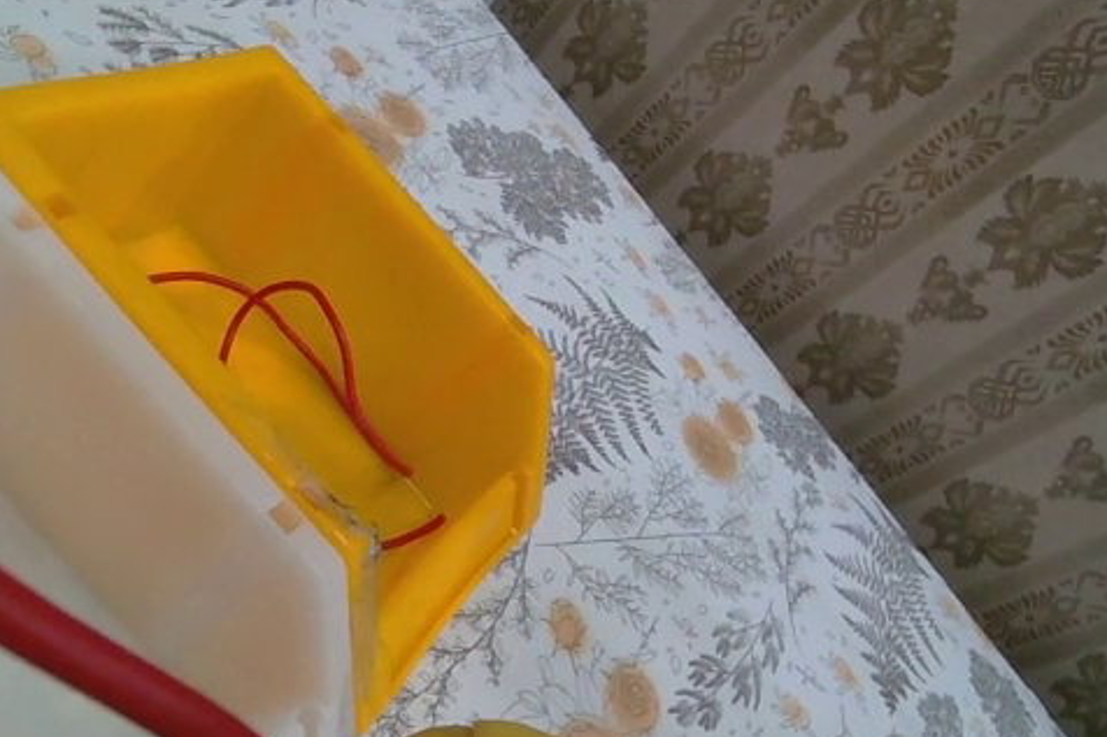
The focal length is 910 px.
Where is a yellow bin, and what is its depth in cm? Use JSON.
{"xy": [468, 377], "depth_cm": 30.3}
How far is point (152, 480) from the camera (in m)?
0.209
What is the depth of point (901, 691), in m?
0.473
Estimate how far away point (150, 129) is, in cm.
25.8
